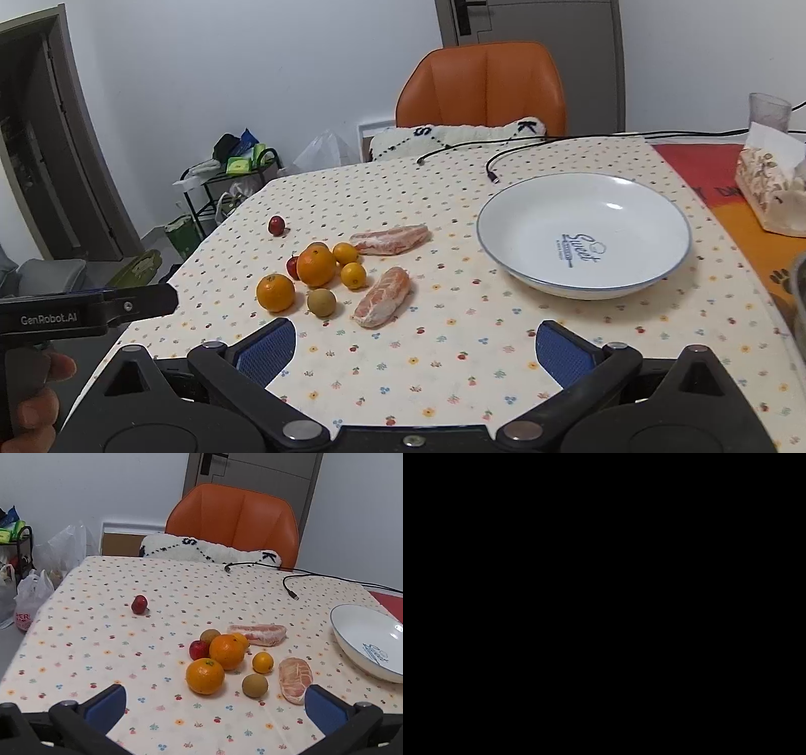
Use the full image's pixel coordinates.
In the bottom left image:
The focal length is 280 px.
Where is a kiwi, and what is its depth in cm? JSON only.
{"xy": [255, 685], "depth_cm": 28.4}
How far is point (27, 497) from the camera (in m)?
1.37
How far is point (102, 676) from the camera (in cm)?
27.5
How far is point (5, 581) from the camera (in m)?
1.23
